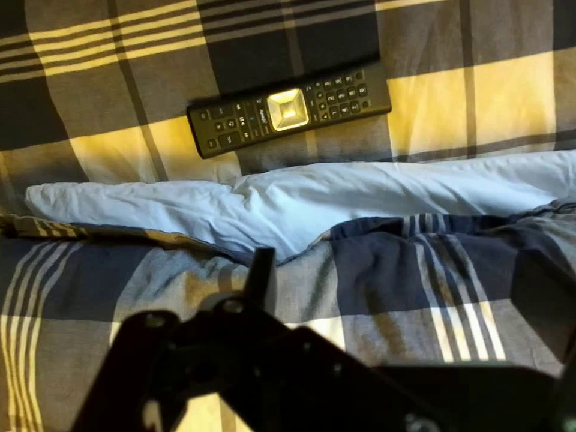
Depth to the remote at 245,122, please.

413 mm

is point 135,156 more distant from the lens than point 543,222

Yes

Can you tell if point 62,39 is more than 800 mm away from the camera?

No

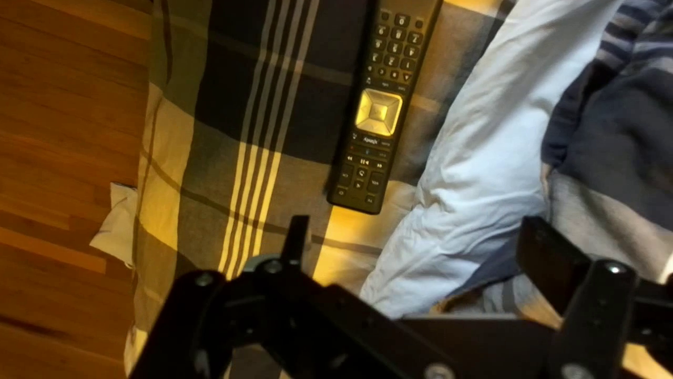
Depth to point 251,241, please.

390 mm

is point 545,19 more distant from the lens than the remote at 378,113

No

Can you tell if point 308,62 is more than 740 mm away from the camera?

No

